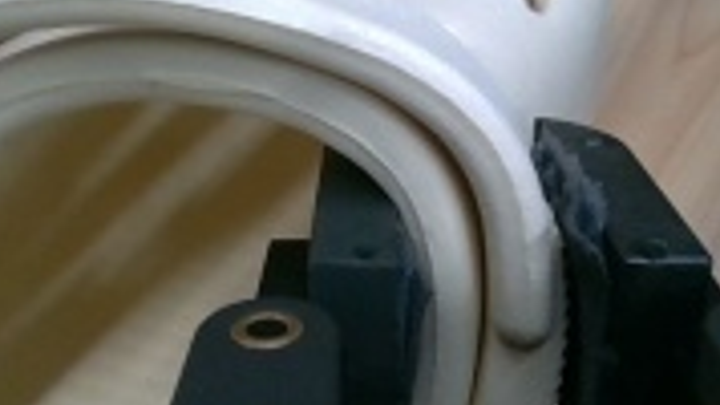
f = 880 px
Operator: In terms of distance from the camera, by what margin does point 107,394 exceed point 281,402?
A) 4.3 inches
B) 6.9 inches
Robot: A)
Operator: the depth at point 487,172?
A) 3.4 inches
B) 1.6 inches
C) 15.1 inches
D) 7.2 inches
Robot: A)
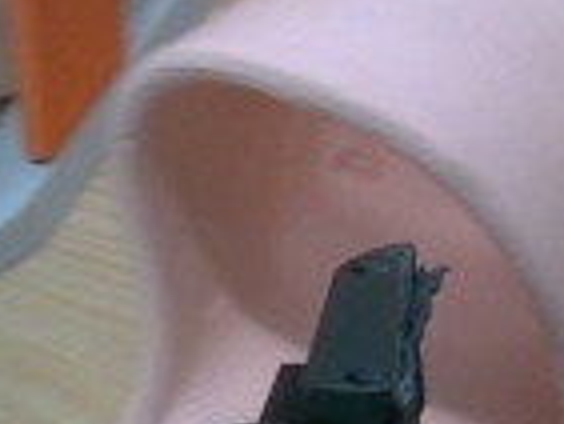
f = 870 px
Operator: In terms of distance from the camera, by what margin does point 134,50 exceed point 202,66?
A) 5.5 inches
B) 1.7 inches
C) 9.8 inches
D) 3.1 inches
Robot: A)
Operator: the depth at point 18,134?
A) 9.6 inches
B) 5.1 inches
Robot: A)
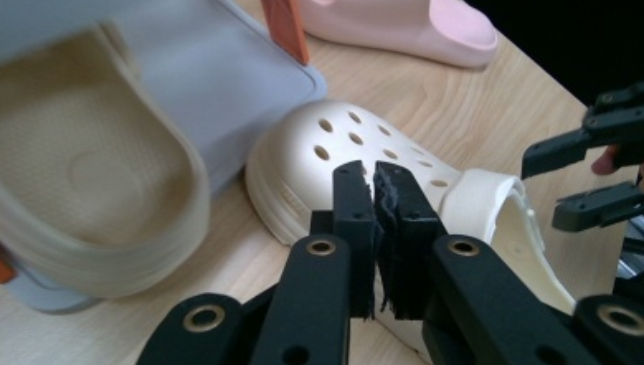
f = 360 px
Operator: the depth at point 286,14?
A) 5.7 inches
B) 20.6 inches
C) 10.9 inches
D) 39.0 inches
Robot: C)
